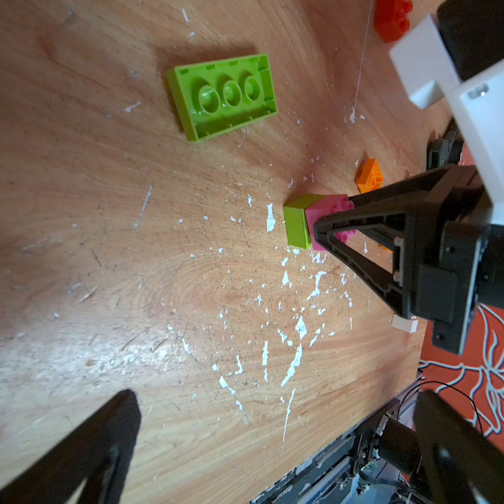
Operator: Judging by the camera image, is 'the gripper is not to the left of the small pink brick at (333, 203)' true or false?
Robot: false
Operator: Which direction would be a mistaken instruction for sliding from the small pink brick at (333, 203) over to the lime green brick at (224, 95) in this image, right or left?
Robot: right
